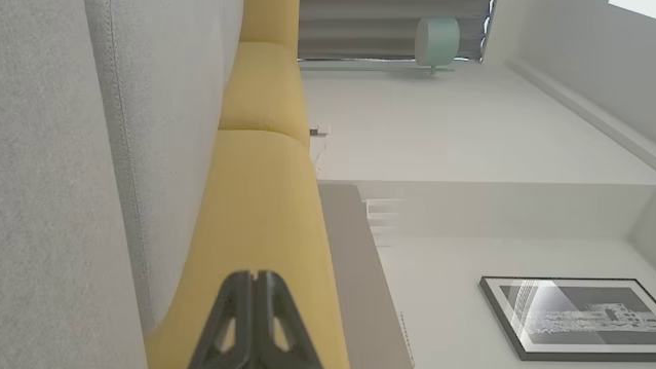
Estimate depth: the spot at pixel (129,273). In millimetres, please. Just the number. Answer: 461
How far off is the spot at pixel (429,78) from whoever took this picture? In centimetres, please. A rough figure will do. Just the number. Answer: 357
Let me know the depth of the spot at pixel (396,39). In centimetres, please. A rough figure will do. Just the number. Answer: 392
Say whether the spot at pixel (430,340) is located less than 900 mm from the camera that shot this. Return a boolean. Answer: false
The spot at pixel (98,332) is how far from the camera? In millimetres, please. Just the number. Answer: 331
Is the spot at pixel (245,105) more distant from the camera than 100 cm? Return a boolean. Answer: true
